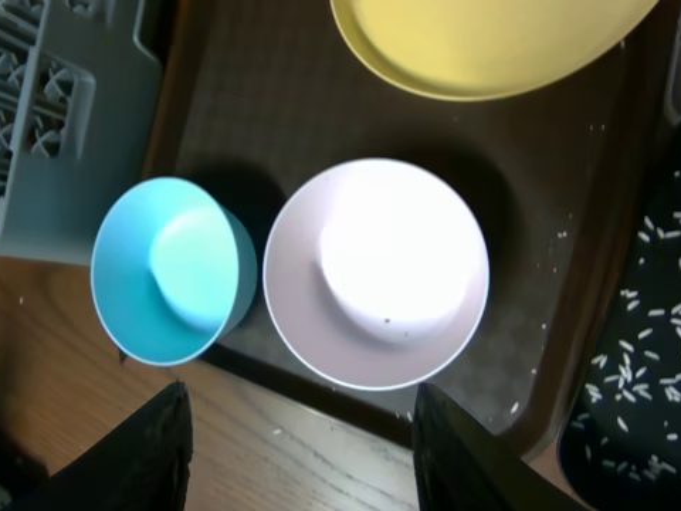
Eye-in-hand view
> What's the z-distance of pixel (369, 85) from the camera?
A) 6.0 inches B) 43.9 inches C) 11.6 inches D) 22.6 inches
C
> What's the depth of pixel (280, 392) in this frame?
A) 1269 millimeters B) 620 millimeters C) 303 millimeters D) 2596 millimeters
C
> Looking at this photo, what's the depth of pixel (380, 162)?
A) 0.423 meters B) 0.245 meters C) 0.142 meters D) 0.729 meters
B
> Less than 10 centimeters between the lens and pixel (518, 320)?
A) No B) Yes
A
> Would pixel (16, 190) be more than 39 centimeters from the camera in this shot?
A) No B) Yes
A
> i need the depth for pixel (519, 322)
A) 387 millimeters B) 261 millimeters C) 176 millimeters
B
